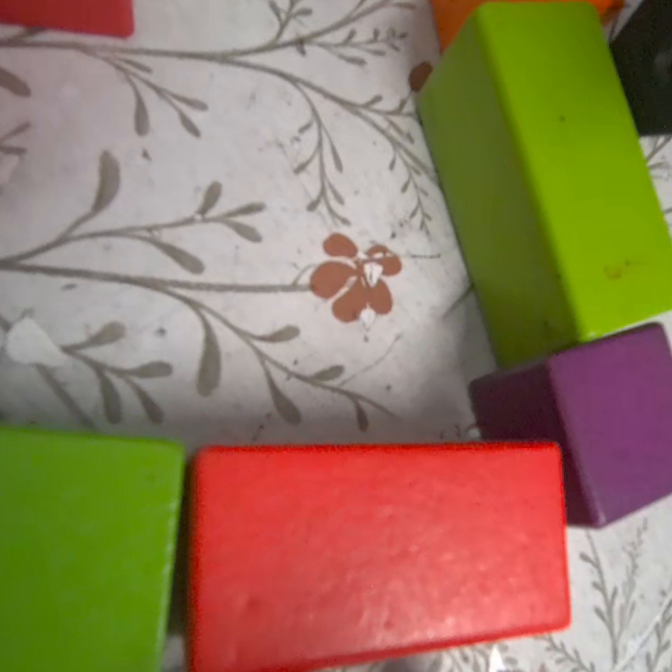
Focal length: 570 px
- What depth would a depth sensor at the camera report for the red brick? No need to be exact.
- 8cm
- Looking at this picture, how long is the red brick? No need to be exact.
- 6cm
